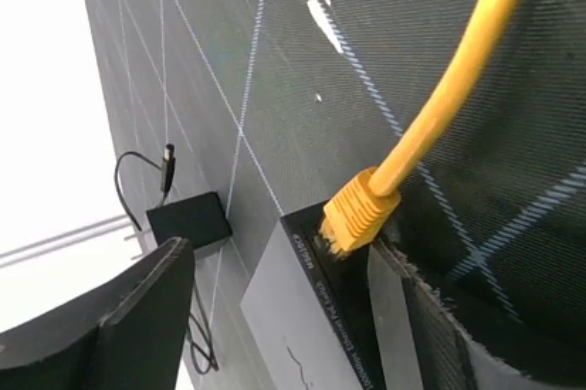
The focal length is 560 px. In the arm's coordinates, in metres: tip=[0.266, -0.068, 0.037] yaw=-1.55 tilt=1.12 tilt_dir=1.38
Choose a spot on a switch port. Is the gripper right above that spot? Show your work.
Switch port: pixel (328, 247)
Spot straight below the gripper: (302, 244)
Offset right in the picture ≈ 0.004 m
Offset up in the picture ≈ 0.000 m
Picture right, in the arm's axes = (cos(yaw), sin(yaw)) = (cos(-1.55), sin(-1.55)) = (0.021, -1.000)
Picture up, in the arm's axes = (-sin(yaw), cos(yaw)) = (1.000, 0.021)
Move = offset right × picture right + offset up × picture up = 0.004 × (0.021, -1.000) + 0.000 × (1.000, 0.021) = (0.000, -0.004) m
Target = tip + move = (0.266, -0.068) + (0.000, -0.004) = (0.266, -0.072) m
Distance to move = √(0.000² + (-0.004)²) = 0.004 m
Lined up (within 0.02 m)? 0.004 < 0.02, so yes
